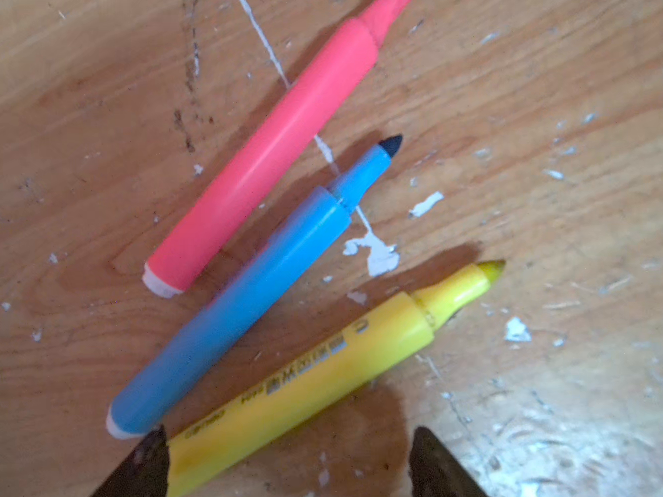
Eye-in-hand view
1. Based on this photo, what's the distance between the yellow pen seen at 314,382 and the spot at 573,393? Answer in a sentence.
The yellow pen seen at 314,382 and the spot at 573,393 sit about 7.3 cm from each other.
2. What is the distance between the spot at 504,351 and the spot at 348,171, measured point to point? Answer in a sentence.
The 3D distance between the spot at 504,351 and the spot at 348,171 comes to 6.8 cm.
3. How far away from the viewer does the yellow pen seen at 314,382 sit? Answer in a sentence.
Seen from the camera, the yellow pen seen at 314,382 lies at a depth of 9.7 cm.
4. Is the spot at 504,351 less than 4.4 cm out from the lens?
no
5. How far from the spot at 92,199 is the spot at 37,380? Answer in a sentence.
The Euclidean distance from the spot at 37,380 to the spot at 92,199 measures 6.8 cm.
